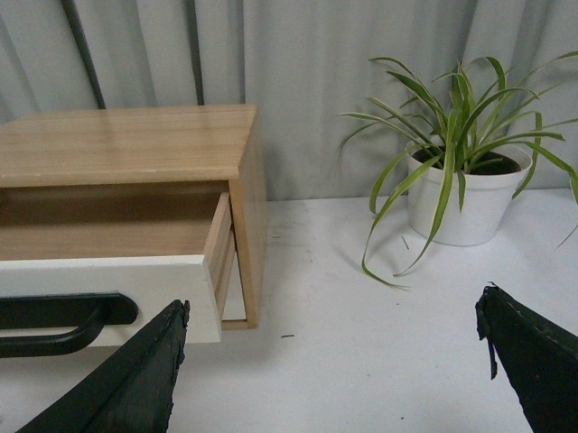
Say the depth of point (62, 237).
Options: 14.8 inches | 30.0 inches | 61.0 inches
Answer: 14.8 inches
From the viewpoint of this shot, is point (54, 351) under 4 inches away?
Options: No | Yes
Answer: No
please estimate depth for point (120, 107)
Options: 70.4 inches | 22.1 inches | 32.5 inches | 47.9 inches
Answer: 22.1 inches
